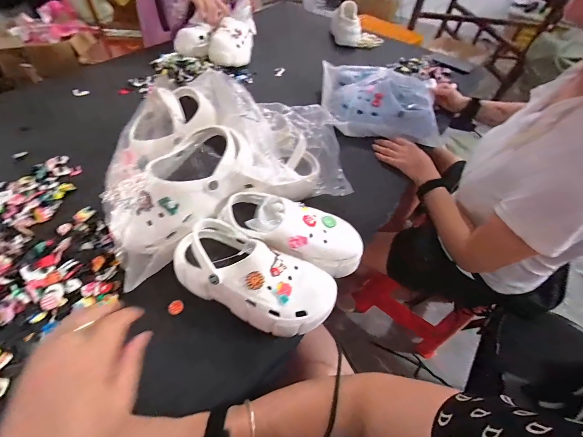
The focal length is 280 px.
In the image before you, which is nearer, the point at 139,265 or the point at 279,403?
the point at 279,403

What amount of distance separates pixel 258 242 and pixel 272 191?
0.162m

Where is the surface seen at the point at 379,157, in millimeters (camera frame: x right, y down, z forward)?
(219, -152, 691)

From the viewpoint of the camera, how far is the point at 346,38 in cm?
106.3

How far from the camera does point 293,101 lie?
3.799 ft

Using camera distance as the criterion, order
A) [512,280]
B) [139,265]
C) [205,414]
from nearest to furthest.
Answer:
[205,414] < [139,265] < [512,280]

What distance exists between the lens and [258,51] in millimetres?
1138

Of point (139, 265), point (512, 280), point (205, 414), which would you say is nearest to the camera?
point (205, 414)

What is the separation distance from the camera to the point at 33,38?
69.88 inches

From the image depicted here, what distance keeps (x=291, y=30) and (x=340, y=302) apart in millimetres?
1135

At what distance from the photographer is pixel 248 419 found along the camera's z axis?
322 millimetres

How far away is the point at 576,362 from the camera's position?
0.684 metres

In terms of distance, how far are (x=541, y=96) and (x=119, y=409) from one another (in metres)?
0.729

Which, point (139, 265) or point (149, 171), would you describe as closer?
point (149, 171)

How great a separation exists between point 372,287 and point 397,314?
14.9cm

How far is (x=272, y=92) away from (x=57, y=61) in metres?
1.398

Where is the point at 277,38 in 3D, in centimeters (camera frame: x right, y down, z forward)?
(-5.5, -70.3, 108.5)

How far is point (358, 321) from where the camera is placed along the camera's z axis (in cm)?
123.4

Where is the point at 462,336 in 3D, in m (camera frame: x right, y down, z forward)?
(0.724, 0.500, 1.176)

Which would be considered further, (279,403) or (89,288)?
(89,288)

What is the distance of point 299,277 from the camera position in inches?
15.91

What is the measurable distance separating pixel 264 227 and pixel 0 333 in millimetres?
397

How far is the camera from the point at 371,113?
2.347 ft
